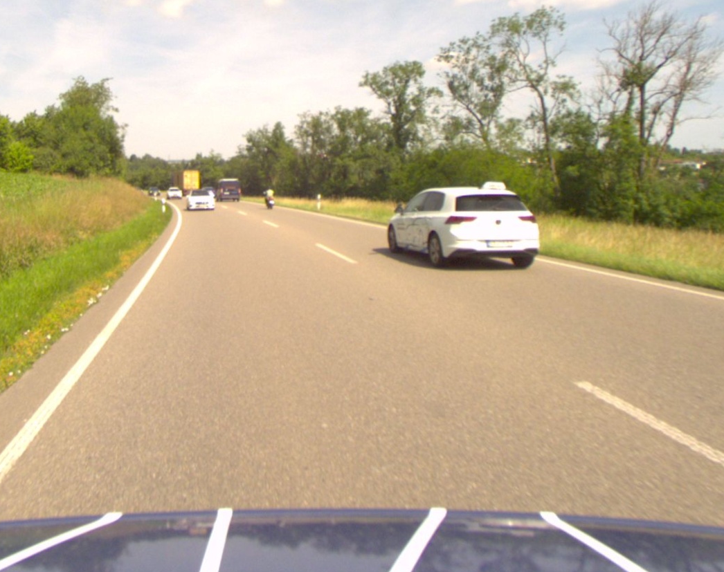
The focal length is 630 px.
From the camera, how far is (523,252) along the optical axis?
977cm

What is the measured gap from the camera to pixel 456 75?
70.1 metres

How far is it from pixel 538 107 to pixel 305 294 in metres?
55.8

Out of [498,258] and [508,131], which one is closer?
[498,258]

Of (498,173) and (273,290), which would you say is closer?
(273,290)

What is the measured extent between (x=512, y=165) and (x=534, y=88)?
10568 mm

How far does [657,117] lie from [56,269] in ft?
165

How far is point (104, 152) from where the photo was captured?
174ft

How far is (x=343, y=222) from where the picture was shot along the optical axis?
2767 centimetres

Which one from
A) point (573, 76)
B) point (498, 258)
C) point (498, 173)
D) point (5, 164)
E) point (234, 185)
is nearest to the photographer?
point (498, 258)

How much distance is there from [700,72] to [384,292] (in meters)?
58.5

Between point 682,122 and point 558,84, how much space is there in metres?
13.6

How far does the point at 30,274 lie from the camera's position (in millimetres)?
10706

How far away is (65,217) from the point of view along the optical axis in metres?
19.0

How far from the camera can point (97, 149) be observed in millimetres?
52823

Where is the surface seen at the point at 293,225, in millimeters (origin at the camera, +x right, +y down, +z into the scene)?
(-2926, -2381, 24921)

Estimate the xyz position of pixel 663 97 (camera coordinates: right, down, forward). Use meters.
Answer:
(21.36, -14.15, 50.83)

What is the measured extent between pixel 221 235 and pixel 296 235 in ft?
8.86

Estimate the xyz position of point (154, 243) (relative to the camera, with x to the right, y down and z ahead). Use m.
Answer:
(-6.14, -1.16, 17.61)

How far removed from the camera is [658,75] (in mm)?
50220

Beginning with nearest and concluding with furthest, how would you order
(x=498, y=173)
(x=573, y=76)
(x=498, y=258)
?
(x=498, y=258), (x=573, y=76), (x=498, y=173)

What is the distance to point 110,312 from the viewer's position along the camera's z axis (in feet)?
27.2

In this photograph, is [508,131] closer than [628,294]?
No
